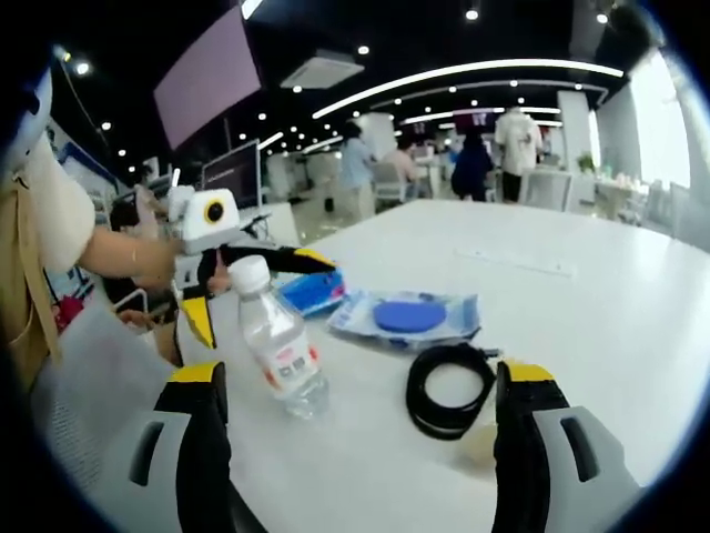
- For this image, determine the depth of the blue disc at 408,315. [inches] Tell me briefly.
- Somewhere near 12.9 in.
- How far into the scene is the point at 508,352, counting from the camera, in inches? Tell me briefly.
- Depth: 9.3 in.
- Nearer to camera: the point at 472,277, or the point at 399,396? Tell me briefly.
- Going with the point at 399,396.
- I want to know how far the point at 204,386 is from the camera. [inches] Answer in a sentence.
- The depth is 2.7 in.
